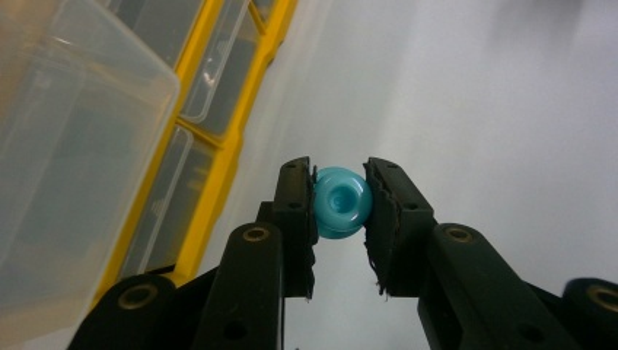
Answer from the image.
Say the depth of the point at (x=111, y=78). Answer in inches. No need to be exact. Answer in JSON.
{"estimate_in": 6}
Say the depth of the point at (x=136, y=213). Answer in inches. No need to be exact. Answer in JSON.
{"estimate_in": 8}
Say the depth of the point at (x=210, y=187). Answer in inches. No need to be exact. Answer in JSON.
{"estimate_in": 12}
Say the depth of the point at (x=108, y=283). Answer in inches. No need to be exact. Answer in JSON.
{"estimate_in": 8}
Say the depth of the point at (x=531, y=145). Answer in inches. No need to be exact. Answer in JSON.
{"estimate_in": 11}
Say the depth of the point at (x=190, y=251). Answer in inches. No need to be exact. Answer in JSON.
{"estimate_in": 11}
